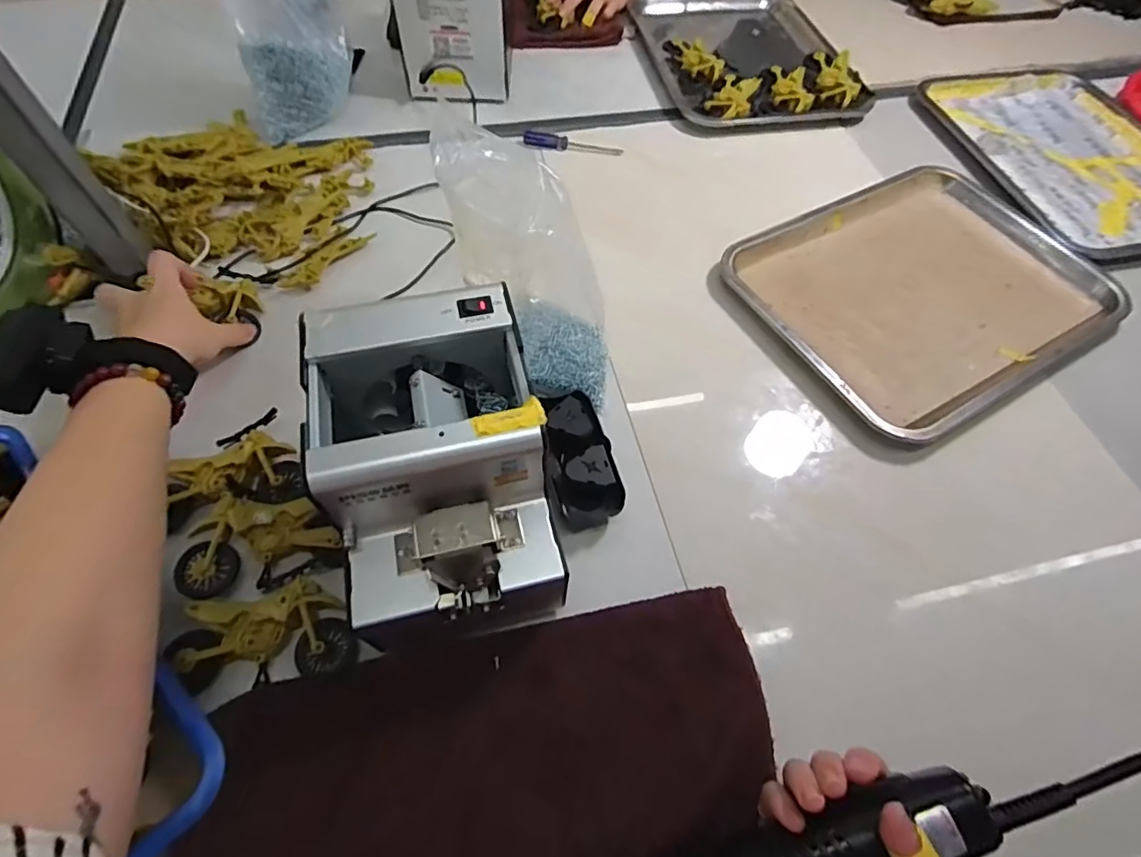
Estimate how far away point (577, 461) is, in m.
0.423
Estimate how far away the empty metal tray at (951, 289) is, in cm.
55.5
